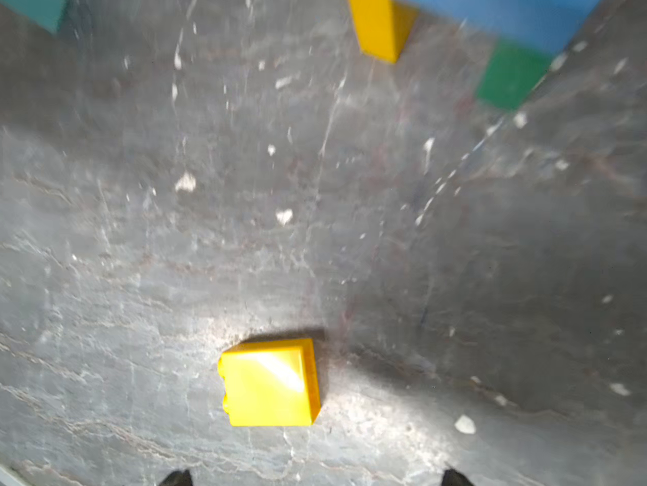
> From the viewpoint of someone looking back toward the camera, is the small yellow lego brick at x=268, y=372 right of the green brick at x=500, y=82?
Yes.
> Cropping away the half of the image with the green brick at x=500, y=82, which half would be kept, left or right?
Left.
